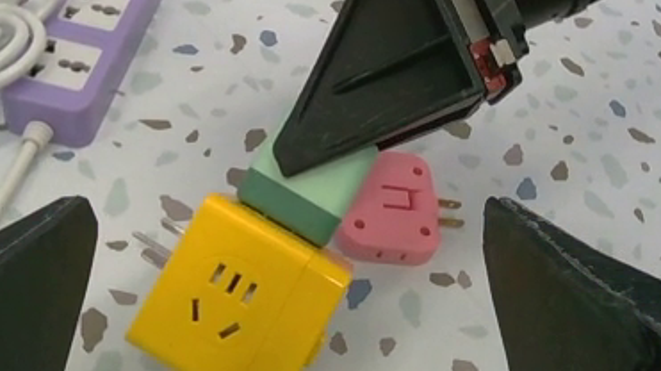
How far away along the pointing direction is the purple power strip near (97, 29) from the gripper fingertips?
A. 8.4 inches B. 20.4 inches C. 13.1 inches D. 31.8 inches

A

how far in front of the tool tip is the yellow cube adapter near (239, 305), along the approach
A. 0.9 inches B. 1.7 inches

A

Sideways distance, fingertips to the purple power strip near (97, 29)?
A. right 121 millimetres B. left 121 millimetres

B

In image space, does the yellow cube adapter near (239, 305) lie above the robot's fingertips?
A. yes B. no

B

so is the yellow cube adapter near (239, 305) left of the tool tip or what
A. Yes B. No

A

